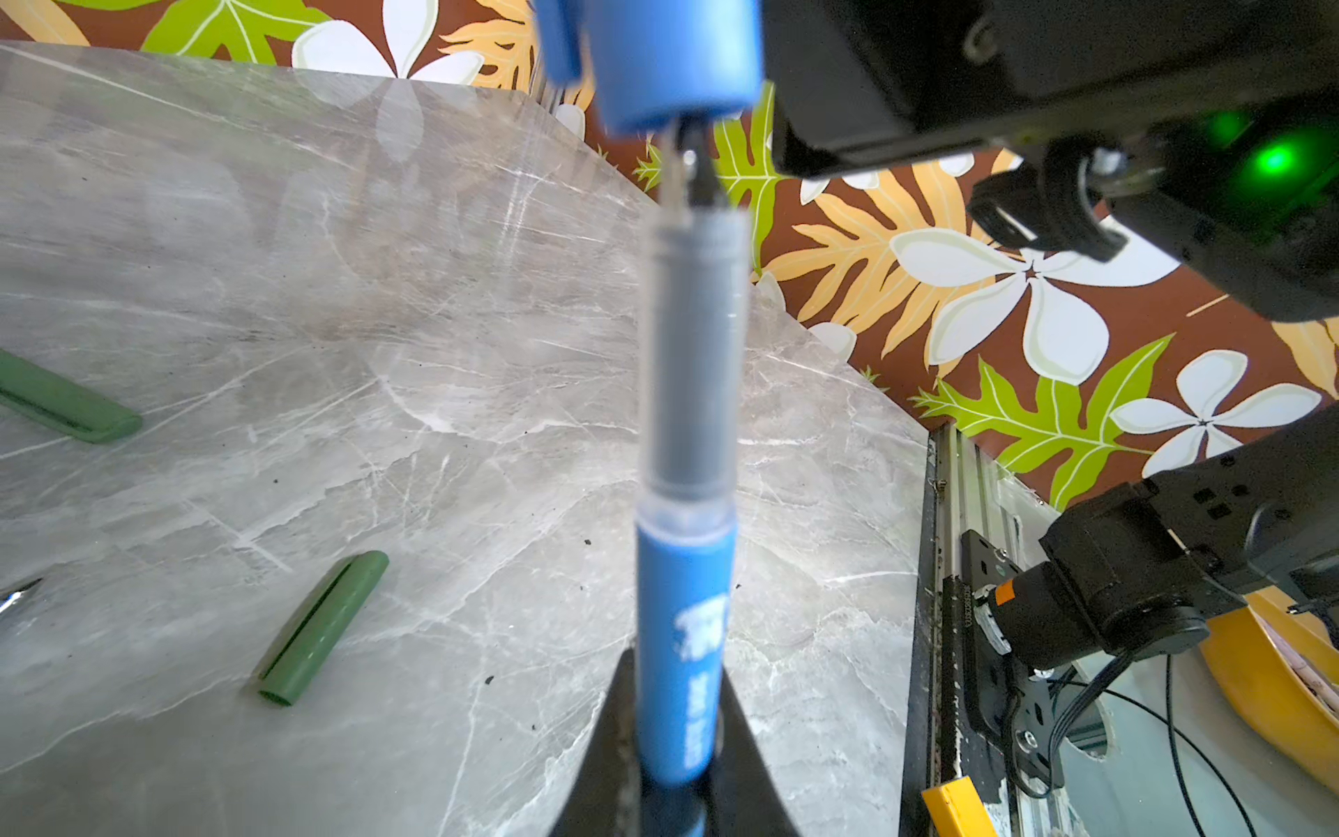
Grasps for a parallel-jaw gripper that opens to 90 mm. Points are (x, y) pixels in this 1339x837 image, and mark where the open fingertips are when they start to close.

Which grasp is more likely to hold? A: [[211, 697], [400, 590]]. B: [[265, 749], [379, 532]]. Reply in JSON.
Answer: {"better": "B", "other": "slips"}

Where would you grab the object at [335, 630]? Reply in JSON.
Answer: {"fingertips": [[282, 602], [374, 641]]}

